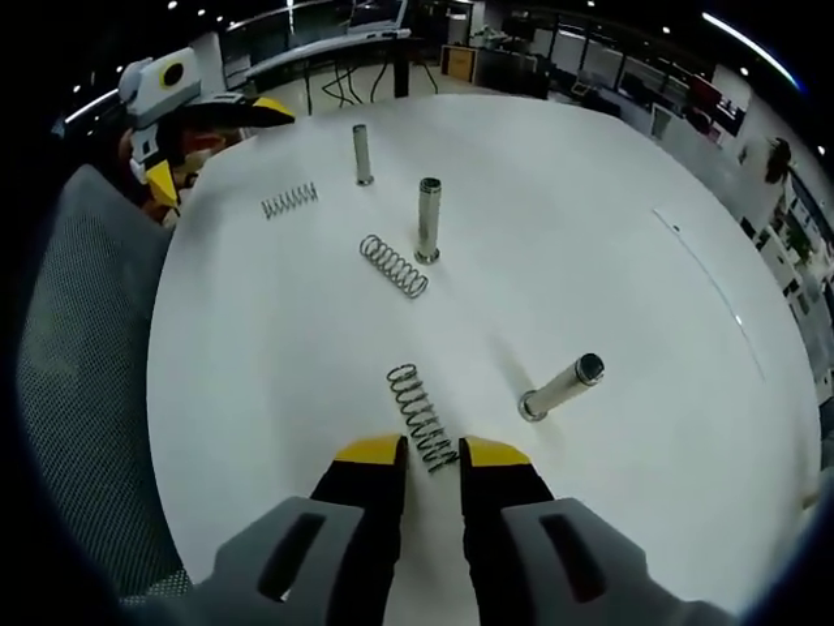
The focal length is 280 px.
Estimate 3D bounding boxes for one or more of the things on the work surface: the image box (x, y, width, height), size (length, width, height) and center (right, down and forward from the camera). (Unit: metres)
silver metal cylinder: [519, 353, 86, 70]; [0.015, 0.012, 0.058]; [0.060, 0.035, 0.107] m

